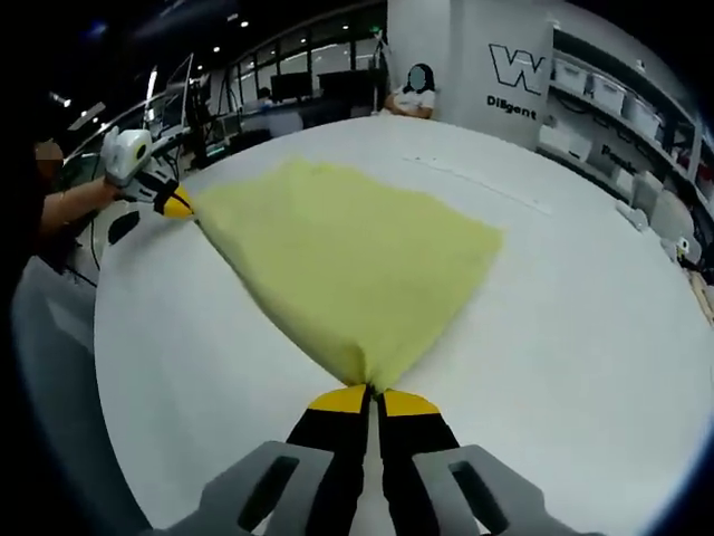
farther-by pixel (182,379) vs pixel (538,431) (metres) ... 0.022
camera-to-pixel (249,211) distance (metres) ... 0.251
pixel (406,220) distance from lens (metres) ... 0.225
measured depth of pixel (556,284) (metres) ... 0.182
closer to viewer pixel (173,319) vs pixel (360,394) ... pixel (360,394)
dist pixel (249,211) to pixel (360,394) (metres) ... 0.248
